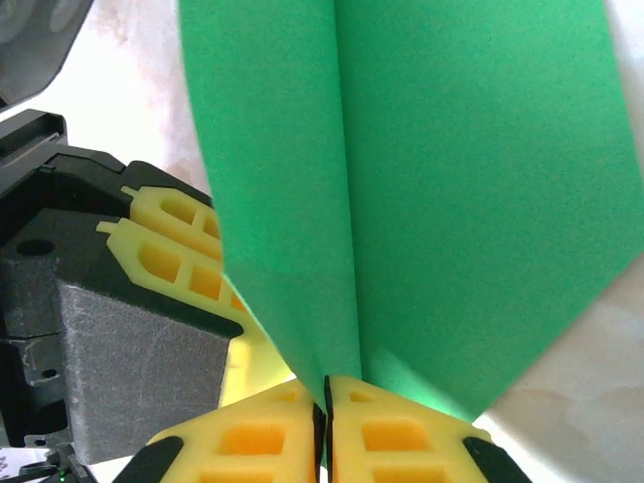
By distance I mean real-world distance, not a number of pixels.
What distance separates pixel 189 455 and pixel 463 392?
0.064 meters

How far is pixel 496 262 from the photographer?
0.083m

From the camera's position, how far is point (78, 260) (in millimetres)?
78

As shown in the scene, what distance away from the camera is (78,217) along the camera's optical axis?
0.293 feet

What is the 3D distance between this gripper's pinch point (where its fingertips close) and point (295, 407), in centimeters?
2.1

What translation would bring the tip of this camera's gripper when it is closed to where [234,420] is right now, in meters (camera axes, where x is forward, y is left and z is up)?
(-0.023, 0.016, 0.004)

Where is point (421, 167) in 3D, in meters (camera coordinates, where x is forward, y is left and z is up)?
(0.091, -0.023, 0.018)

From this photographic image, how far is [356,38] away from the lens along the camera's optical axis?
0.096m

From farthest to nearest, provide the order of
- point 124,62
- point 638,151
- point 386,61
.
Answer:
1. point 124,62
2. point 386,61
3. point 638,151

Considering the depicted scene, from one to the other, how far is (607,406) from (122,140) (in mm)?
216

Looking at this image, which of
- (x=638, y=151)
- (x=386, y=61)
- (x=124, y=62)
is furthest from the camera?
(x=124, y=62)

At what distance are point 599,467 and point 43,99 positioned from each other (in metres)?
0.349

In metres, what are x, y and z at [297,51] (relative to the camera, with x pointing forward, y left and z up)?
(0.084, 0.005, 0.041)

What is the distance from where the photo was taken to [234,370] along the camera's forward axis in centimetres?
8.9

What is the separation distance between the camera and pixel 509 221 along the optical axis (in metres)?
0.080

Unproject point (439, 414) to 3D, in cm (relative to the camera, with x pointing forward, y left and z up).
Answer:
(7.1, -2.1, -3.0)

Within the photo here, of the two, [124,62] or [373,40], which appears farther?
[124,62]

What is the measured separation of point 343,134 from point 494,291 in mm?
52

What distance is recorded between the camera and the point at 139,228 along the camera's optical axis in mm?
94

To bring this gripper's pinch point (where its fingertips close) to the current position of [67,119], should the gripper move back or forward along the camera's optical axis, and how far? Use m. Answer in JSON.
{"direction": "forward", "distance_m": 0.154}

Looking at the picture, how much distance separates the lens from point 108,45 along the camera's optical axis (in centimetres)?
19.1

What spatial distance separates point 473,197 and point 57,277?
84mm

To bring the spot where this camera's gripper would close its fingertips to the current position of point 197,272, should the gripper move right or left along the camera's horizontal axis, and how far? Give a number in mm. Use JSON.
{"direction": "left", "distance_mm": 31}

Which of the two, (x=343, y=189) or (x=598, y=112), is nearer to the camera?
(x=598, y=112)

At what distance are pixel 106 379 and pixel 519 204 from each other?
0.095 meters

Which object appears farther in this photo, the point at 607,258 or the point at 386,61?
the point at 386,61

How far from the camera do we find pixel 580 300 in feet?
0.244
